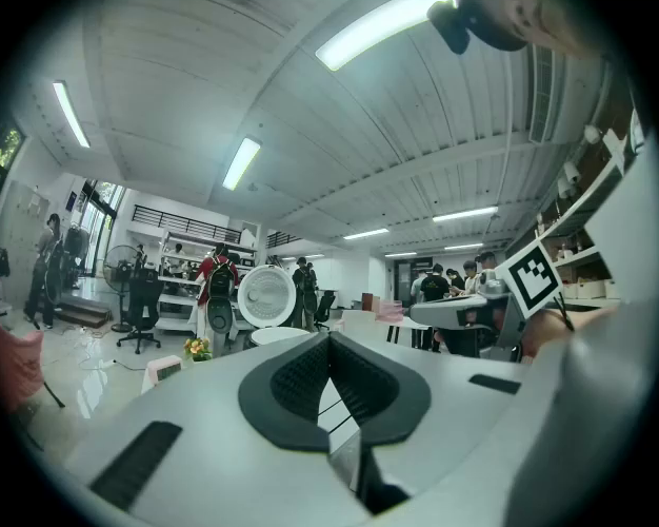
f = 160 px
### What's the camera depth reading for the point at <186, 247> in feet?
9.1 feet.

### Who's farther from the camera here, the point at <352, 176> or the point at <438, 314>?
The point at <352, 176>.

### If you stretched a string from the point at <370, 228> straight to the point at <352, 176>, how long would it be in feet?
7.3 feet.

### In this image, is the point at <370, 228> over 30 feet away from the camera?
Nope.

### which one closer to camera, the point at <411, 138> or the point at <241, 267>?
The point at <411, 138>.

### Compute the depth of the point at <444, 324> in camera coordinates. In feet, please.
0.5 feet.

